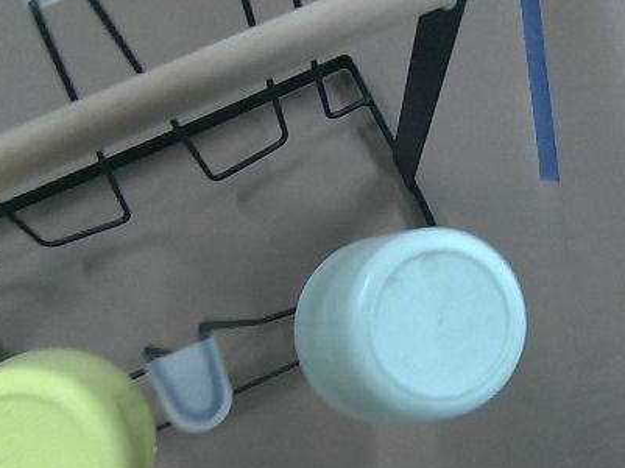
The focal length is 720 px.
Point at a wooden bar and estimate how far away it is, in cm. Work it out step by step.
Location: (178, 94)
Endpoints: (145, 73), (165, 120)
Apparent size = sqrt((165 - 145)^2 + (120 - 73)^2) = 51 px
Real size ≈ 1.3 cm
Distance = focal length * real size / apparent size = 720 * 1.3 / 51 = 18.4 cm
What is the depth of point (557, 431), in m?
0.372
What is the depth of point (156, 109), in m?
0.196
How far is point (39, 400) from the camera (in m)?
0.208
